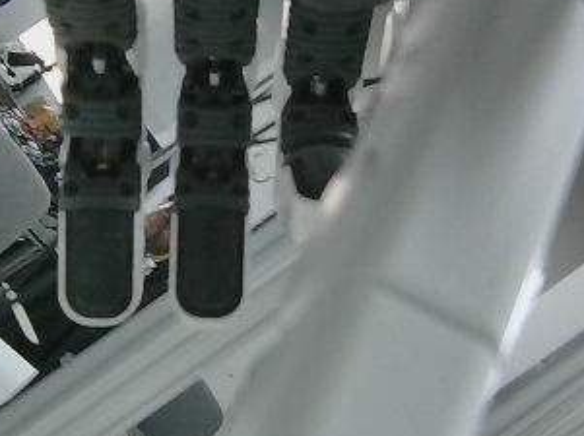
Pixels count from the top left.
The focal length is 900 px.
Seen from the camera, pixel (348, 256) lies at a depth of 73 mm.
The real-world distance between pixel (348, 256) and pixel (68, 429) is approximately 580 mm.
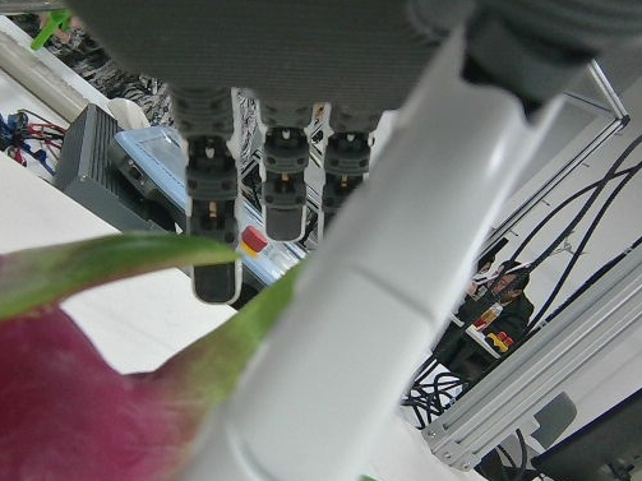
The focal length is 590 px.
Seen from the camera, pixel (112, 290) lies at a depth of 372 mm.
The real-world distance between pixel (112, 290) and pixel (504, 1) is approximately 349 mm.
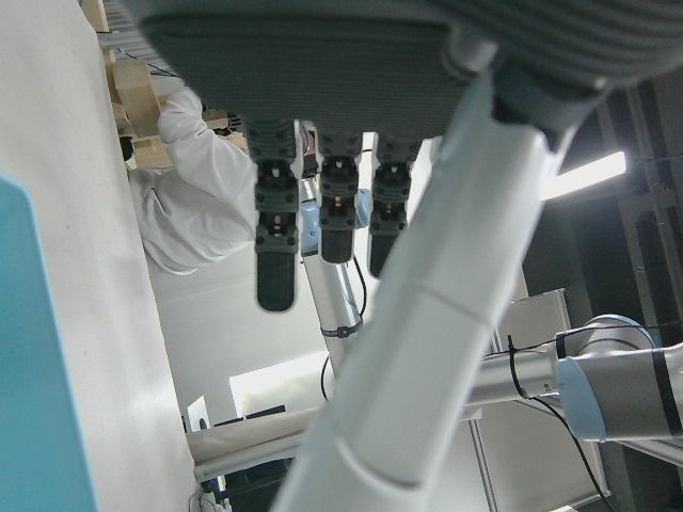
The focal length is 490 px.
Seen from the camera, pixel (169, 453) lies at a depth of 784 mm.
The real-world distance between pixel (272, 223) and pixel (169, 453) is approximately 720 mm.
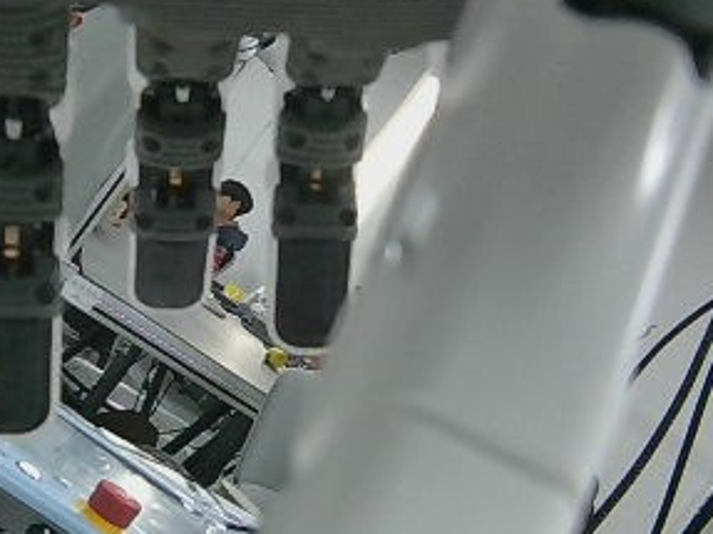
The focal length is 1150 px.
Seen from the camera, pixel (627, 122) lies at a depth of 73 mm.
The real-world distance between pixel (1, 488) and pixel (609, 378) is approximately 563 mm.
